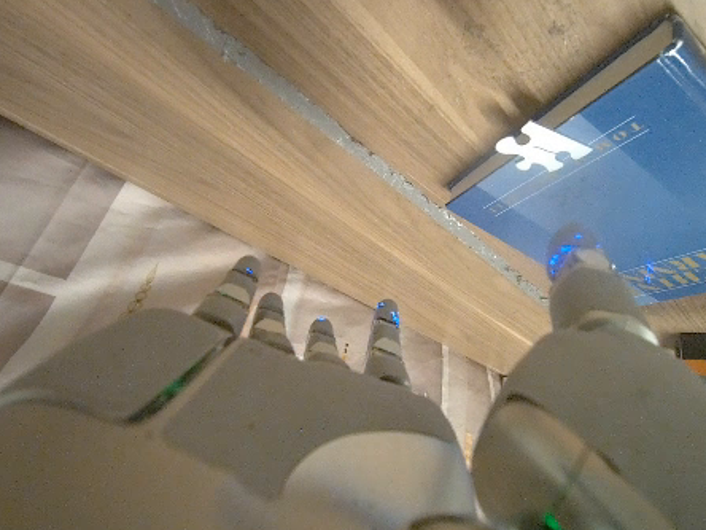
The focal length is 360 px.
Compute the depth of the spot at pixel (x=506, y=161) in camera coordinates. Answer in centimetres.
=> 22.9
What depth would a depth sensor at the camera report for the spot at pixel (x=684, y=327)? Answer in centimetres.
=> 39.4
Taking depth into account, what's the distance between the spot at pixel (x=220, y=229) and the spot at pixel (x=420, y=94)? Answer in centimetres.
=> 33.3
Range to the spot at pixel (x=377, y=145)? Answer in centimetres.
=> 27.7
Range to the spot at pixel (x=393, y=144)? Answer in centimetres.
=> 27.2
